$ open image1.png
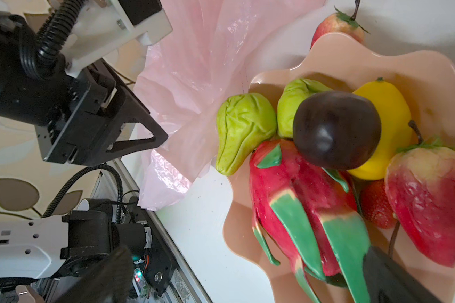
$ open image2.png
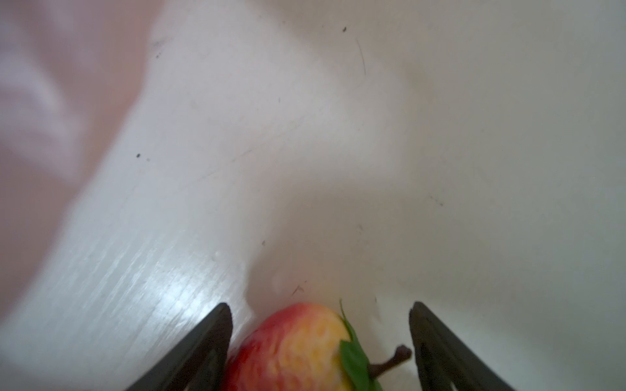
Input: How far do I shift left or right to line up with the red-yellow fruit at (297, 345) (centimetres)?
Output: 0.7 centimeters left
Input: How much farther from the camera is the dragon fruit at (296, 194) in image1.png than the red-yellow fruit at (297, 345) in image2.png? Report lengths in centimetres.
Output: 10.6 centimeters
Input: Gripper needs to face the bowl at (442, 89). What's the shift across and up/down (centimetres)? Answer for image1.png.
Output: 15.2 centimeters right, 3.1 centimeters up
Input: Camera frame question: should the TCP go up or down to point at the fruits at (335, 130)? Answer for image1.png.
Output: up
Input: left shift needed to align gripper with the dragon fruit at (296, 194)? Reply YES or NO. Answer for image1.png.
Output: NO
